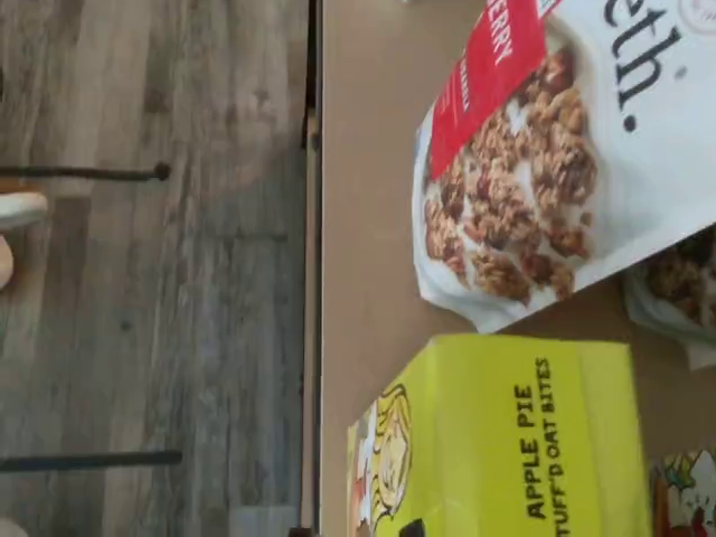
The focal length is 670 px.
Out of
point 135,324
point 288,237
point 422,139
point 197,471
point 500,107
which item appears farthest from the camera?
point 288,237

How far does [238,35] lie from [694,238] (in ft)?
3.785

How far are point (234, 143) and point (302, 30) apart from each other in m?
0.284

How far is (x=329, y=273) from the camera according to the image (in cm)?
32.3

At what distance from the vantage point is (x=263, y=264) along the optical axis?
1.109 meters

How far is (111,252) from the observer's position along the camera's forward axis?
1088mm

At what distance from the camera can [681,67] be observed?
0.175 meters

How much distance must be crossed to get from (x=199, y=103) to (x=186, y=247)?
0.928 feet

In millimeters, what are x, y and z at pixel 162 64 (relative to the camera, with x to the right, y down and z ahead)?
(-372, -393, 1234)

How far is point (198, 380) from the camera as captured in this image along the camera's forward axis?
1.027 m

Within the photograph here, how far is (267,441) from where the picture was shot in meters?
1.006

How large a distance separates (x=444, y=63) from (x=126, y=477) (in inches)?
31.92

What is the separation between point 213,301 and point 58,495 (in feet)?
1.142

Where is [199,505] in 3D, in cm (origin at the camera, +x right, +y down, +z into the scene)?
(-23.8, 31.8, 96.3)

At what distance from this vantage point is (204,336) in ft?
3.456

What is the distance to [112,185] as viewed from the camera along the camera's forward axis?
3.715 feet

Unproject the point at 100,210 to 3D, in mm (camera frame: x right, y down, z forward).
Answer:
(-439, -115, 1113)

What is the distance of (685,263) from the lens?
286 mm

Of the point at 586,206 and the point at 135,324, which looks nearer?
the point at 586,206

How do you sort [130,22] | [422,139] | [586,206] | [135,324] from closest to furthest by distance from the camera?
[586,206]
[422,139]
[135,324]
[130,22]

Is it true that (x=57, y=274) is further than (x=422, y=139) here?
Yes

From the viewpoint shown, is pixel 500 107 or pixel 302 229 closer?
pixel 500 107

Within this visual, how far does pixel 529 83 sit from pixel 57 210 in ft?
3.418
